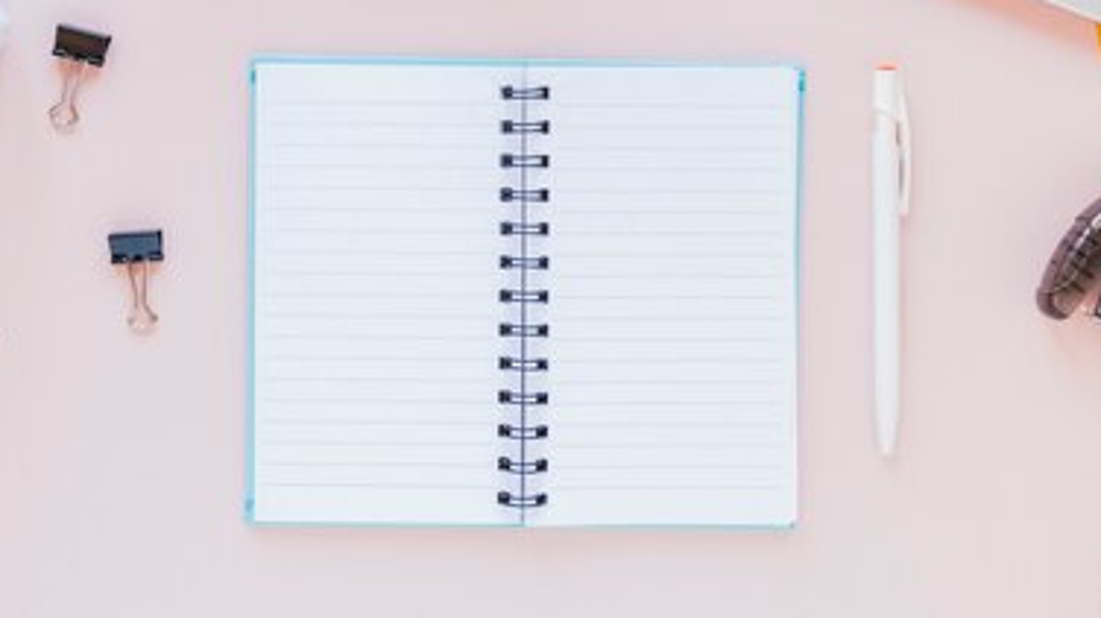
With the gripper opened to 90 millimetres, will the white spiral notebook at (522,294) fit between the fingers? no
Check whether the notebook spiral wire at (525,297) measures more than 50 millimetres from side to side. no
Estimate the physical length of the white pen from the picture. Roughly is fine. 147 millimetres
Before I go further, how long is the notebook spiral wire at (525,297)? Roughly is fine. 160 millimetres
